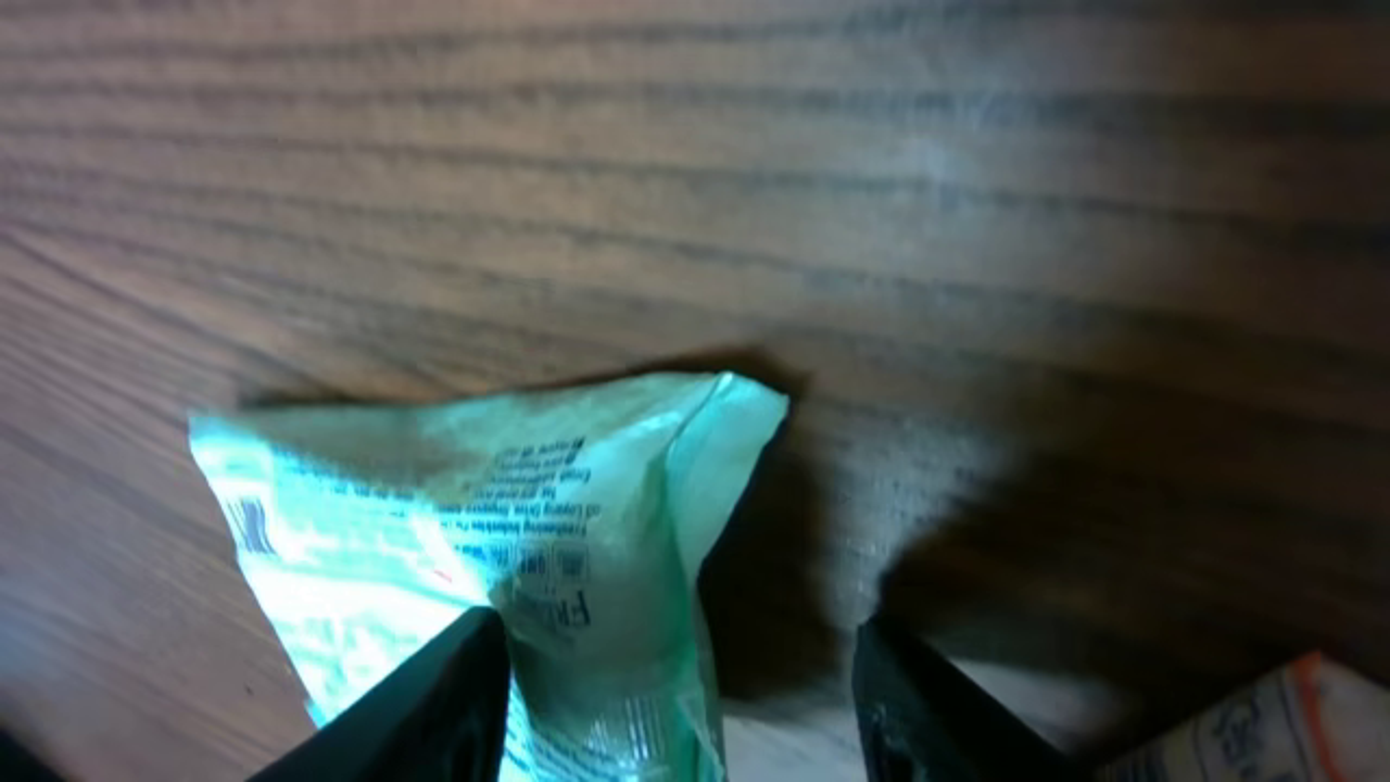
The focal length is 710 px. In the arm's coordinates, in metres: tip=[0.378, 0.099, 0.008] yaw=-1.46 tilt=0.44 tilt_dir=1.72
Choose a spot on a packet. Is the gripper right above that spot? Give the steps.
Packet: at (533, 502)
Where the gripper would land: (691, 640)
Error right in the image ≈ -0.023 m
Error up in the image ≈ 0.016 m
Image right, in the arm's axes = (cos(yaw), sin(yaw)) = (cos(-1.46), sin(-1.46)) = (0.111, -0.994)
Image up, in the arm's axes = (-sin(yaw), cos(yaw)) = (0.994, 0.111)
Move = error right × image right + error up × image up = -0.023 × (0.111, -0.994) + 0.016 × (0.994, 0.111) = (0.013, 0.025) m
Target = tip + move = (0.378, 0.099) + (0.013, 0.025) = (0.391, 0.124) m
Distance to move = √(0.013² + 0.025²) = 0.028 m
Lined up (within 0.02 m)? 0.028 ≥ 0.02, so no
